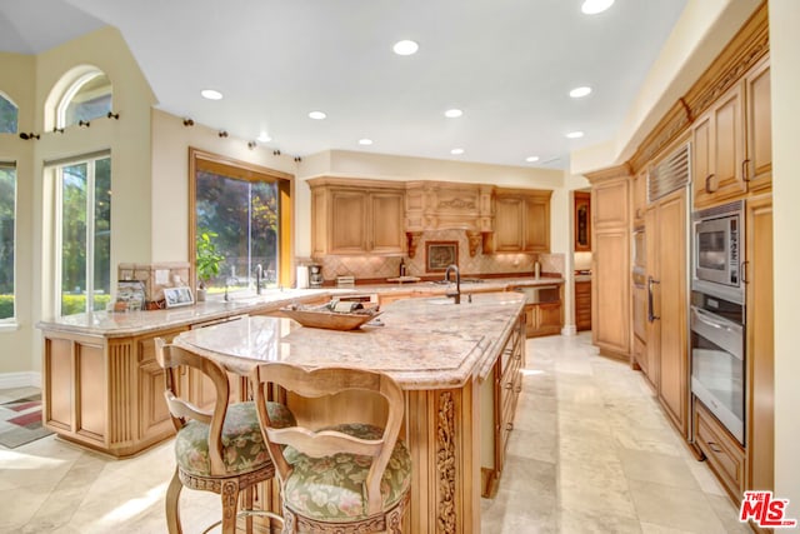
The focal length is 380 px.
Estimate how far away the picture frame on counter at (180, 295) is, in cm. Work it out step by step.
Endpoints: (164, 299), (193, 295)
Actual size: about 26.1 cm
Apparent size = sqrt((193 - 164)^2 + (299 - 295)^2) = 29 px
Distance from the camera = focal length * actual size / apparent size = 380 * 26.1 / 29 = 342.0 cm
